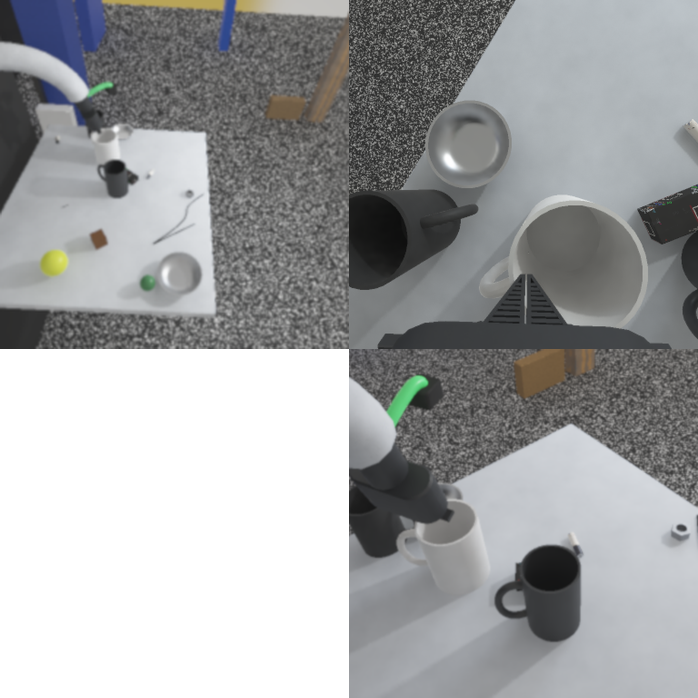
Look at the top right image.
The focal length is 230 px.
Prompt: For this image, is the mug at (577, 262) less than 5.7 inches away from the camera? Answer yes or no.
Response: No.

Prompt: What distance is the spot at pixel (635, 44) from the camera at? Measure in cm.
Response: Approximately 24.9 centimetres.

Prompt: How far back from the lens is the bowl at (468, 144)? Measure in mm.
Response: Approximately 257 millimetres.

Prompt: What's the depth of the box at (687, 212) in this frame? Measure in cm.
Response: Approximately 21.2 centimetres.

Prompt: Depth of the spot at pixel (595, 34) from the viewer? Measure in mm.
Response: Approximately 254 millimetres.

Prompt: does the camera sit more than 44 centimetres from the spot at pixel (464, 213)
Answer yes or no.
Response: No.

